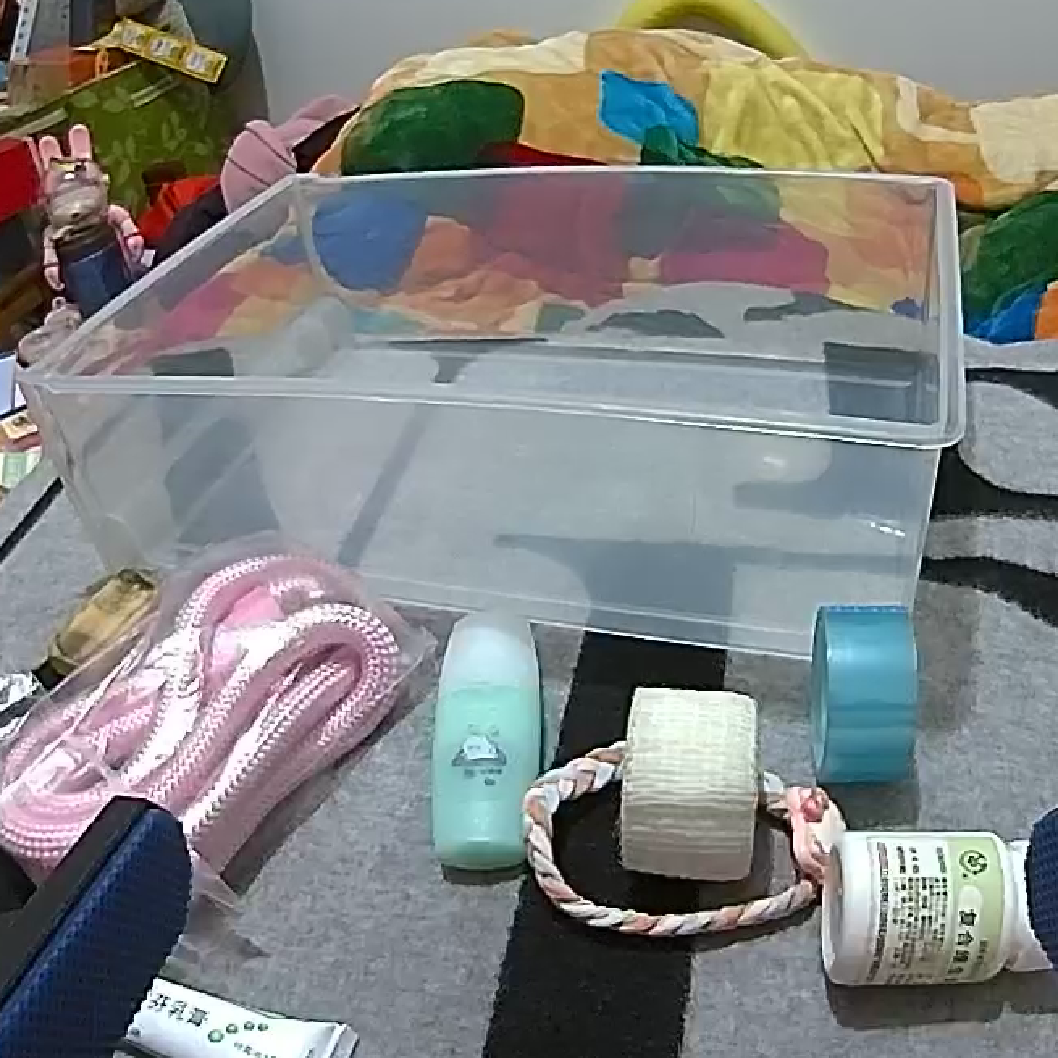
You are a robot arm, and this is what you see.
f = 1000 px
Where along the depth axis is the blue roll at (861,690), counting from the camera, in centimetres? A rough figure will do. approx. 19 cm
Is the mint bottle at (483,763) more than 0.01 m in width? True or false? true
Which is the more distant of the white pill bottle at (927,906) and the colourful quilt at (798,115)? the colourful quilt
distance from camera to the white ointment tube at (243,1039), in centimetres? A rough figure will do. approx. 17 cm
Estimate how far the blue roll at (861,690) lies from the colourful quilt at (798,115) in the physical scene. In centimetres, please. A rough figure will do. approx. 79 cm
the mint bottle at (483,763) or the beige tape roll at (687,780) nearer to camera the beige tape roll
